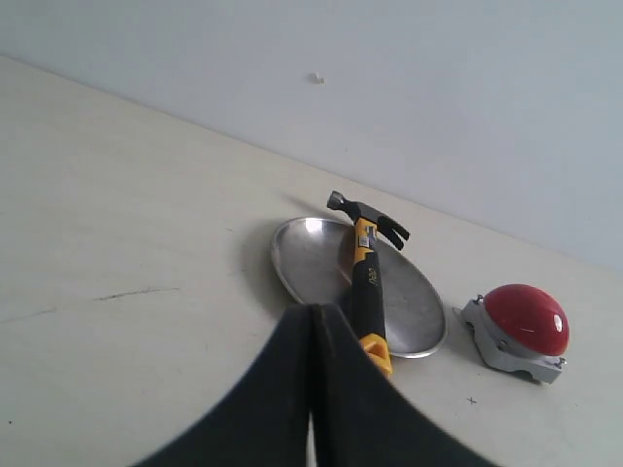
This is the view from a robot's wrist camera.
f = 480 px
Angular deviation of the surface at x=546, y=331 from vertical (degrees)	44
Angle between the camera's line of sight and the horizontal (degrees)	29
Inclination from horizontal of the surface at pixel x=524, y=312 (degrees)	39
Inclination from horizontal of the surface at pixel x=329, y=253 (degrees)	7
